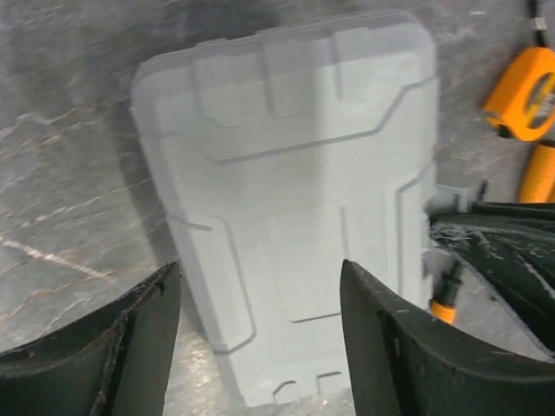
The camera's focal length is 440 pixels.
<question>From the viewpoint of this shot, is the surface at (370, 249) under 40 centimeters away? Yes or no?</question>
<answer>Yes.</answer>
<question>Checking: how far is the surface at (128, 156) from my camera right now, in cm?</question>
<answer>20.8 centimeters.</answer>
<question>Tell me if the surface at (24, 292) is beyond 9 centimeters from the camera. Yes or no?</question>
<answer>Yes.</answer>
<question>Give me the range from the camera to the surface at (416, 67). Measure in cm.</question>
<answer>About 16.6 centimeters.</answer>
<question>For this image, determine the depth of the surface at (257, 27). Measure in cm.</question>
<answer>I'd say 21.7 centimeters.</answer>
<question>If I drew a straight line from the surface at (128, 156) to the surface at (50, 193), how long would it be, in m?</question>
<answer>That's roughly 0.038 meters.</answer>
